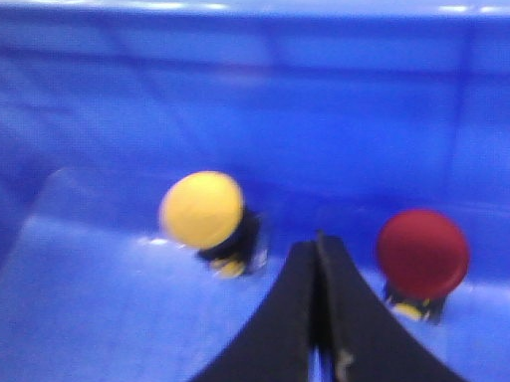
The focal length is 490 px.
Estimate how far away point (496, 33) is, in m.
0.163
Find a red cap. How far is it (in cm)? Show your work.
Location: (422, 248)
Edge pixels: (377, 254), (468, 254)
Size in pixels = 468 - 377 = 91 px
Actual size ≈ 3.8 cm
Distance from the camera = focal length · actual size / size in pixels = 490 · 3.8 / 91 = 20.5 cm
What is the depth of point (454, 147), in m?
0.229
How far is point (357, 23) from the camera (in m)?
0.169
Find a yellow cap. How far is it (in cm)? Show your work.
Location: (201, 208)
Edge pixels: (184, 243), (220, 172)
Size in pixels = √((220 - 184)² + (243 - 172)²) = 80 px
Actual size ≈ 3.7 cm
Distance from the camera = focal length · actual size / size in pixels = 490 · 3.7 / 80 = 22.7 cm
